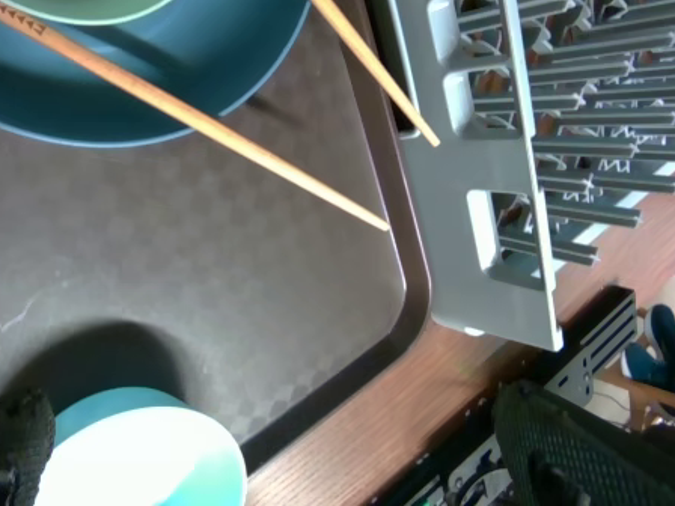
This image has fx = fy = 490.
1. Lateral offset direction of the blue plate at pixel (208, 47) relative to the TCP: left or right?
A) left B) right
A
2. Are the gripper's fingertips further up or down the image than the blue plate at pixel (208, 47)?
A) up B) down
B
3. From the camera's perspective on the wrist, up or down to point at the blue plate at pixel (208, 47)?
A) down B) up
B
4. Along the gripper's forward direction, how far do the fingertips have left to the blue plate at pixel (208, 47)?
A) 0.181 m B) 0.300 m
A
